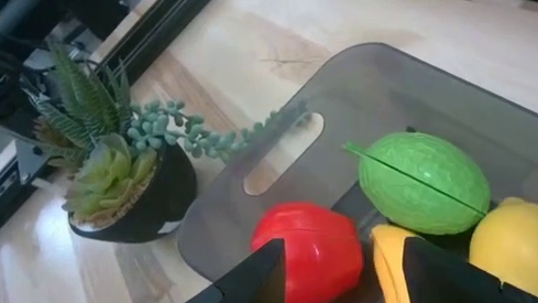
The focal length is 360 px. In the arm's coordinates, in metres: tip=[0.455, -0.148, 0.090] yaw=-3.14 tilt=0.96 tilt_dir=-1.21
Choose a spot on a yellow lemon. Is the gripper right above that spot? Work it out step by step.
Yellow lemon: pixel (526, 247)
Spot straight below the gripper: (399, 296)
Gap right in the picture ~ 0.053 m
Gap up in the picture ~ 0.012 m
Picture right, in the arm's axes = (cos(yaw), sin(yaw)) = (cos(-3.14), sin(-3.14)) = (-1.000, -0.002)
Picture up, in the arm's axes = (-sin(yaw), cos(yaw)) = (0.002, -1.000)
Move = gap right * picture right + gap up * picture up = 0.053 * (-1.000, -0.002) + 0.012 * (0.002, -1.000) = (-0.053, -0.012) m
Target = tip + move = (0.455, -0.148) + (-0.053, -0.012) = (0.402, -0.160) m
Distance to move = sqrt((-0.053)**2 + (-0.012)**2) = 0.054 m
Lined up (within 0.02 m)? 0.054 >= 0.02, so no
